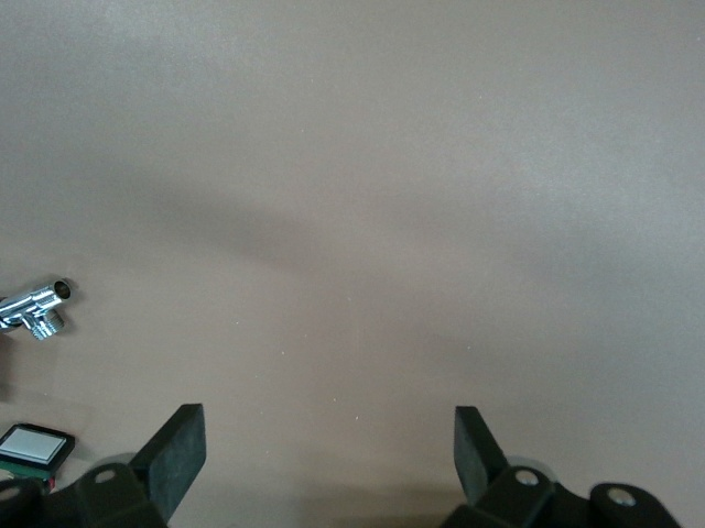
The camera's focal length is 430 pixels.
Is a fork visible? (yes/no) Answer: No
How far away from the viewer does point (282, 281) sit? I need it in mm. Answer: 317
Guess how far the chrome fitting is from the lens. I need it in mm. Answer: 303
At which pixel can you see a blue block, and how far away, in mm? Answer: Not in view
